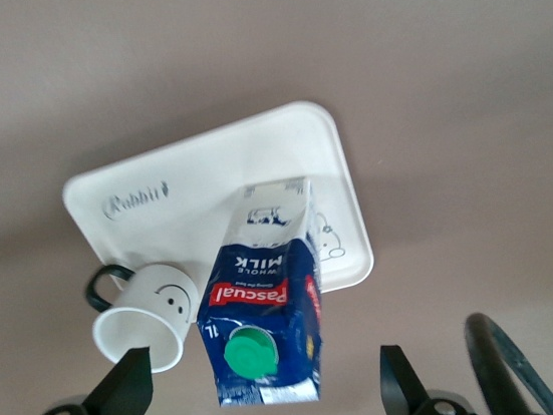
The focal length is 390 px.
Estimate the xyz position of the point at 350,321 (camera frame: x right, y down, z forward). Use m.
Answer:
(0.096, 0.147, 0.495)

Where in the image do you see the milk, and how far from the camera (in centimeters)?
(264, 310), 23.8 centimeters

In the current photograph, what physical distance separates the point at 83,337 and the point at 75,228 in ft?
0.589

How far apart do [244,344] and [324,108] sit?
0.781 ft

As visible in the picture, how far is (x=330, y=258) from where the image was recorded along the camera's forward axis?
44.9 cm

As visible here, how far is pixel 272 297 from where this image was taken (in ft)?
0.814

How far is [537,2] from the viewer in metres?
0.317

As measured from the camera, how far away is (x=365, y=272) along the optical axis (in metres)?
0.444

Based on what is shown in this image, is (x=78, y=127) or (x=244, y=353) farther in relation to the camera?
(x=78, y=127)

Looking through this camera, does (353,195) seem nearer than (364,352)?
Yes

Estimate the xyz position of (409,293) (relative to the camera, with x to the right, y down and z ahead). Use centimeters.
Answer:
(16.3, 10.5, 46.6)

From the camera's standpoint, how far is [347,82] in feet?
1.189

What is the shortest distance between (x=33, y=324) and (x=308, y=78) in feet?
1.610

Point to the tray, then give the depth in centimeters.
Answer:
(168, 204), 43.5 centimeters

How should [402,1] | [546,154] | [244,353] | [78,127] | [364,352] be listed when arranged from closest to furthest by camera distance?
[244,353], [402,1], [546,154], [78,127], [364,352]

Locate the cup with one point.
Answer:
(148, 320)

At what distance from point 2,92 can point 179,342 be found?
12.21 inches

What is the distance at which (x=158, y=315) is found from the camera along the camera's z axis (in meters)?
0.396

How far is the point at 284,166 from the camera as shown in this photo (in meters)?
0.403

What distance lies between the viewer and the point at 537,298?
452mm
